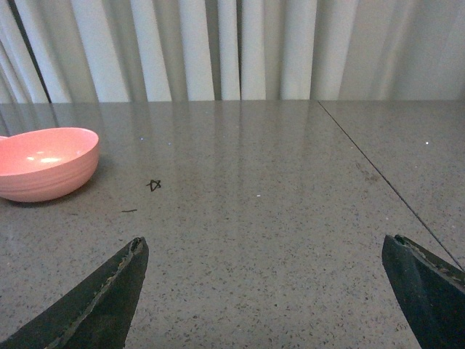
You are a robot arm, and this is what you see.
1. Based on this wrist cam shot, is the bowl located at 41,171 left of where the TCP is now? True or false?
True
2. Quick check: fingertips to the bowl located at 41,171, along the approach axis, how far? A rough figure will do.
18 centimetres
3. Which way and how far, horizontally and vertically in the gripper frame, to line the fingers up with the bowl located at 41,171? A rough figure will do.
21 centimetres left, then 7 centimetres down
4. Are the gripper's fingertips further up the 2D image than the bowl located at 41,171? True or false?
False
